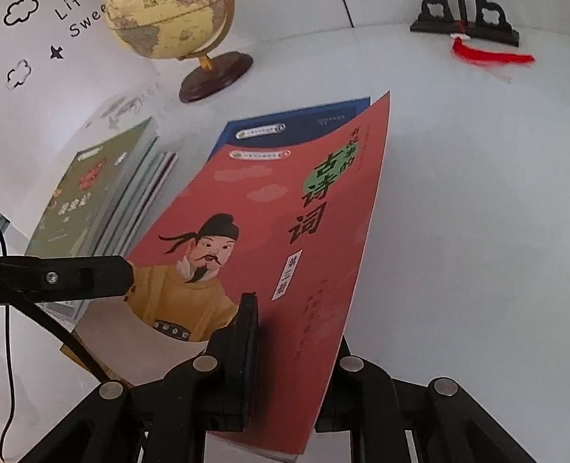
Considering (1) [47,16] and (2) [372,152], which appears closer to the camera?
(2) [372,152]

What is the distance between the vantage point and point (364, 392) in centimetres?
6.9

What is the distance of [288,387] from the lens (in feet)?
0.276

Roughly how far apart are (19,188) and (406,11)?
5.662 ft

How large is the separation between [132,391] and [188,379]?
0.017 meters

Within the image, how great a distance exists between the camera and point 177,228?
0.194 m

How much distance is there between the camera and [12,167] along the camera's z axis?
1.066 m

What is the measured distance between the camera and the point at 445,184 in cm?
19.1

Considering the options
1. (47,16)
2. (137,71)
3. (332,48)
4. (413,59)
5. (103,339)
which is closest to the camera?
(103,339)

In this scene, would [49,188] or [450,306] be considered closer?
[450,306]

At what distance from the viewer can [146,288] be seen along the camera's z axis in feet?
0.529

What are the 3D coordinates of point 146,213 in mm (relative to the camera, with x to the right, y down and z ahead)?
(-147, -19, 303)

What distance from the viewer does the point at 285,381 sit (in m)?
0.088

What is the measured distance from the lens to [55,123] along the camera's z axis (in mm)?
1226

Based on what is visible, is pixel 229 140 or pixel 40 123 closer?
pixel 229 140

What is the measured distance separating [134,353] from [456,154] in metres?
0.247

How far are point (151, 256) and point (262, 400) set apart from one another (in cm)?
12.4

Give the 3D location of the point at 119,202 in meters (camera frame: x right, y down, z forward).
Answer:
(-0.166, -0.029, 0.278)

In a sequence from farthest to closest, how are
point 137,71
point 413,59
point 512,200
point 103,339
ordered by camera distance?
point 137,71, point 413,59, point 512,200, point 103,339

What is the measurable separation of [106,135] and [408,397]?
66.5cm

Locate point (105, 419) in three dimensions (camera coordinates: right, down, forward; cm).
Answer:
(-4.2, 4.5, 5.4)

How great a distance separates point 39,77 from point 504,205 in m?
1.867

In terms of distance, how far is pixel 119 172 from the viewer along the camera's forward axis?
27.8 centimetres
